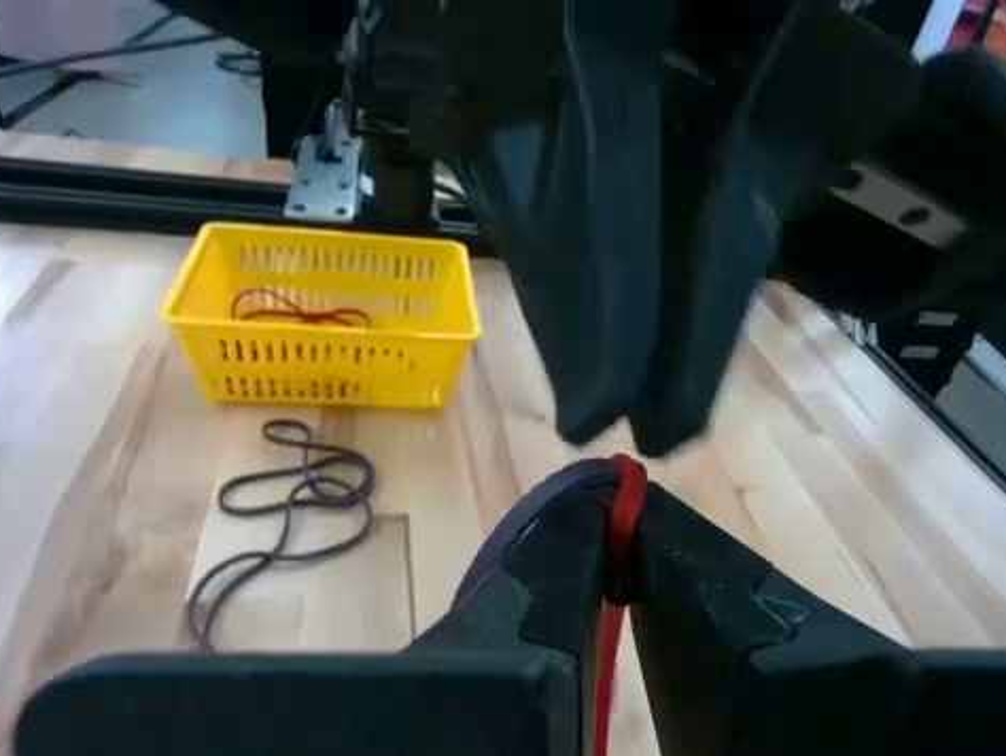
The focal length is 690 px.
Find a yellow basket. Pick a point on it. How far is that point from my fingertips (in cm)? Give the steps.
Where the fingertips would meet: pixel (615, 508), depth ≈ 11.0 cm
Yellow basket: pixel (279, 359), depth ≈ 34.3 cm
Forward = object depth − fingertip depth = 34.3 − 11.0 = 23.3 cm
Right of the fingertips ≈ -14.6 cm
Down from the fingertips ≈ -3.3 cm
Distance = √(forward² + right² + down²) = √(23.3² + (-14.6)² + (-3.3)²) = 27.7 cm
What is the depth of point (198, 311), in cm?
36.1
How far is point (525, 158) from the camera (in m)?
0.116
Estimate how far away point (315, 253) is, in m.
0.422
